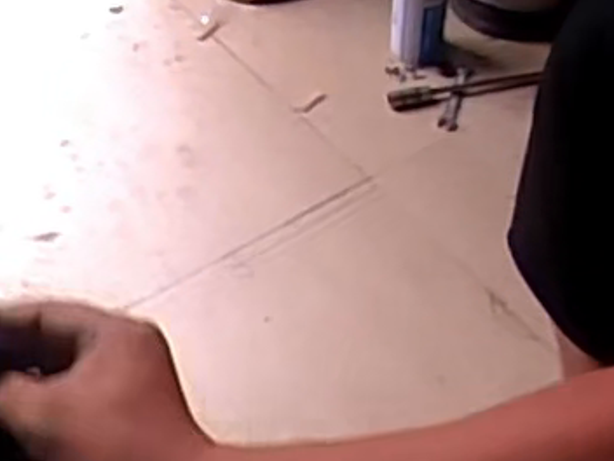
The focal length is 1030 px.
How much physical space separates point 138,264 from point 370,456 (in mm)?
610

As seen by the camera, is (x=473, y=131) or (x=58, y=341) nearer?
(x=58, y=341)

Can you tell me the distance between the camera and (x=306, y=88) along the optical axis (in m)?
1.21

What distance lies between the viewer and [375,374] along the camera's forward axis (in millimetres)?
963

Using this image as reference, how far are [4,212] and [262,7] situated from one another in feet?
1.42

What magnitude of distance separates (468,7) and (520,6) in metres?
0.07

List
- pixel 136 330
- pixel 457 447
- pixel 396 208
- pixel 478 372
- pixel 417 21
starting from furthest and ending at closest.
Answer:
pixel 417 21 > pixel 396 208 > pixel 478 372 > pixel 136 330 > pixel 457 447

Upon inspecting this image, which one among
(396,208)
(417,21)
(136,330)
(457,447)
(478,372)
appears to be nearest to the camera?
(457,447)

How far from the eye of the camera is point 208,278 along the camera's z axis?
3.309 ft

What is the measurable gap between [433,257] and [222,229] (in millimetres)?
217

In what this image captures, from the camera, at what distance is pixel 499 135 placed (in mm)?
1163

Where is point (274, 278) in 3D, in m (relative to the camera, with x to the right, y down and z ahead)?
(-0.031, 0.046, 1.008)

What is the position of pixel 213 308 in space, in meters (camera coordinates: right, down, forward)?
(-0.087, 0.073, 0.982)

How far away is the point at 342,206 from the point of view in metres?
1.08

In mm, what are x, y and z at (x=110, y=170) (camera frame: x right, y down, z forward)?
(-209, -65, 1111)

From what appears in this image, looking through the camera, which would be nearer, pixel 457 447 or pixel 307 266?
pixel 457 447

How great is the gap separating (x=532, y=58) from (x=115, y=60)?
51.4cm

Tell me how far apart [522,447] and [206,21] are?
3.144ft

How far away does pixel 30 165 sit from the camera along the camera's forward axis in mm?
1125

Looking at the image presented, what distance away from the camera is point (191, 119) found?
3.840 feet

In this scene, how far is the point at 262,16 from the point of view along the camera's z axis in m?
1.31

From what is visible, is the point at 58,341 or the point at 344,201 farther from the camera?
the point at 344,201

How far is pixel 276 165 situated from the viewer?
44.14 inches
